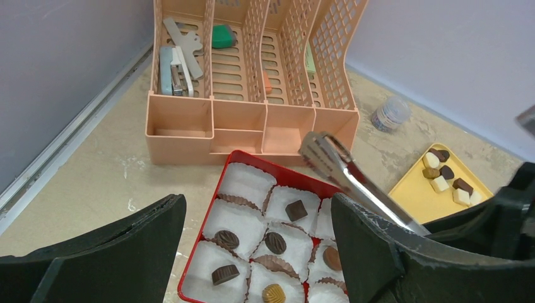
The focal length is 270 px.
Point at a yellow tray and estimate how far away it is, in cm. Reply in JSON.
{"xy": [429, 205], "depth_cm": 52.4}
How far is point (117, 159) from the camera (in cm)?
38.8
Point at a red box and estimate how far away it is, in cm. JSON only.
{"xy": [292, 179], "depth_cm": 41.7}
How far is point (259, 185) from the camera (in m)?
0.422
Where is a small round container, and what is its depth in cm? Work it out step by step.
Pixel: (390, 115)
Opposite edges: (376, 127), (406, 101)
Size in the image = √((406 − 376)² + (127 − 101)²) = 40 px
Real size ≈ 7.7 cm
Depth = focal length × real size ÷ size in the image = 270 × 7.7 ÷ 40 = 52.0 cm
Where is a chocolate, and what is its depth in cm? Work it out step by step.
Pixel: (225, 273)
Opposite edges: (212, 279), (237, 268)
Size in the image = √((237 − 212)² + (279 − 268)²) = 27 px
Real size ≈ 3.4 cm
Depth = focal length × real size ÷ size in the image = 270 × 3.4 ÷ 27 = 34.0 cm
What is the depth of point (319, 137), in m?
0.316
